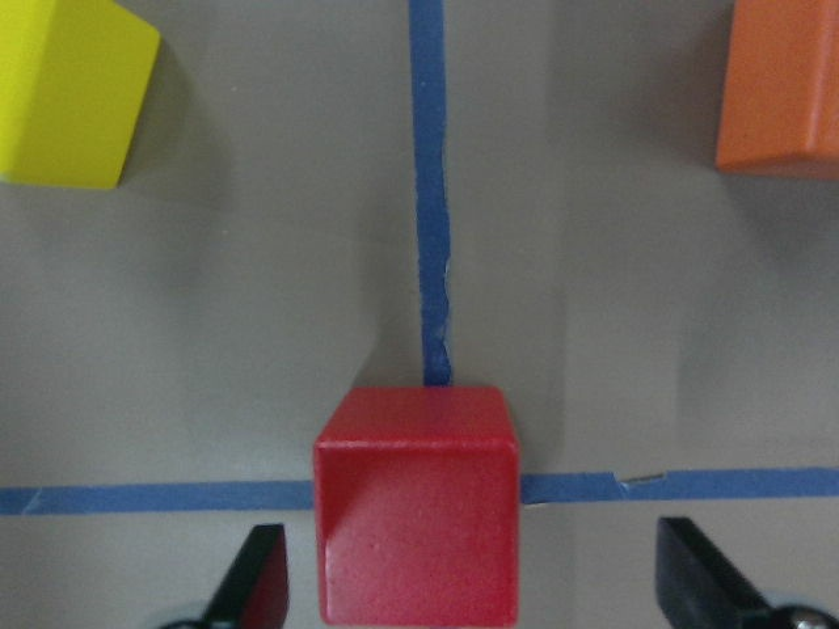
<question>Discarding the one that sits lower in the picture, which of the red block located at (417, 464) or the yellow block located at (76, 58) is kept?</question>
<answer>the yellow block</answer>
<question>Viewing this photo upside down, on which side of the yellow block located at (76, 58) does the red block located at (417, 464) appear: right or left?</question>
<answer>left</answer>
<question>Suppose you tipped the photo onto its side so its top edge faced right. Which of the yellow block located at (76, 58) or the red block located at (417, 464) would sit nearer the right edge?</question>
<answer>the yellow block</answer>
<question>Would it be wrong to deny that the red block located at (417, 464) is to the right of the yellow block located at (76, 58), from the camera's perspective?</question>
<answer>yes</answer>
